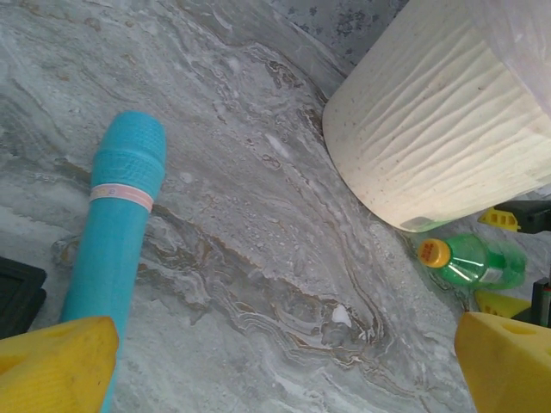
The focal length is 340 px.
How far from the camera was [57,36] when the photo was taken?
0.273 meters

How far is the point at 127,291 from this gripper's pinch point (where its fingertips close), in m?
0.131

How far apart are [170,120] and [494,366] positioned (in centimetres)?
28.5

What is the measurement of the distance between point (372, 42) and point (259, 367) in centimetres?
51.9

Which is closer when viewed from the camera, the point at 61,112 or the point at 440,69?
the point at 61,112

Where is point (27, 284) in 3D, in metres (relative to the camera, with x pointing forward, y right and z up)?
(0.154, -0.116, -0.036)

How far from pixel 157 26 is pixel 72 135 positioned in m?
0.166

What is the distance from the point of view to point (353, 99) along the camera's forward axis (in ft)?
1.192

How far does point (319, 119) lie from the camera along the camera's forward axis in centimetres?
41.9

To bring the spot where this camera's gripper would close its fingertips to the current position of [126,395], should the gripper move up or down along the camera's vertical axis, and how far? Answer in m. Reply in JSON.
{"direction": "down", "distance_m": 0.072}

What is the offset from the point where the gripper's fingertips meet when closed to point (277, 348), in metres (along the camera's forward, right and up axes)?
(0.159, -0.003, -0.071)

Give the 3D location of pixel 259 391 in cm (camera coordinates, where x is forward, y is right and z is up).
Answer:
(23.0, -1.4, -12.7)

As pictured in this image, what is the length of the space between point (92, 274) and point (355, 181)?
275 mm

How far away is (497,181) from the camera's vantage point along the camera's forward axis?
0.986 feet

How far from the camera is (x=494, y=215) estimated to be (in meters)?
0.377

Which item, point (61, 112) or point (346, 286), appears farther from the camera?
point (346, 286)

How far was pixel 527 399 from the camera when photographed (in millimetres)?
67

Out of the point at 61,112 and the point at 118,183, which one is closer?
the point at 118,183

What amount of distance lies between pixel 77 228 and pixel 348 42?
502 mm

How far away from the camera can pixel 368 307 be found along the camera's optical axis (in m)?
0.319

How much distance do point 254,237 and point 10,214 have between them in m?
0.166

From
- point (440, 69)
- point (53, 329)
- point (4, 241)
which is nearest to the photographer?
point (53, 329)

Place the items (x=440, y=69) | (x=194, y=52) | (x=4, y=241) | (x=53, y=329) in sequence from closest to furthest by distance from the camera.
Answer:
(x=53, y=329) < (x=4, y=241) < (x=440, y=69) < (x=194, y=52)

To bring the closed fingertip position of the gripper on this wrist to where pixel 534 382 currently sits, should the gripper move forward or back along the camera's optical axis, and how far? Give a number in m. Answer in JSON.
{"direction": "back", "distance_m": 0.028}

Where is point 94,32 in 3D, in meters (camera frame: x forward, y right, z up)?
(0.295, -0.164, 0.154)

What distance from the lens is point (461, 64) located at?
258 millimetres

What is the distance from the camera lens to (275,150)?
350 millimetres
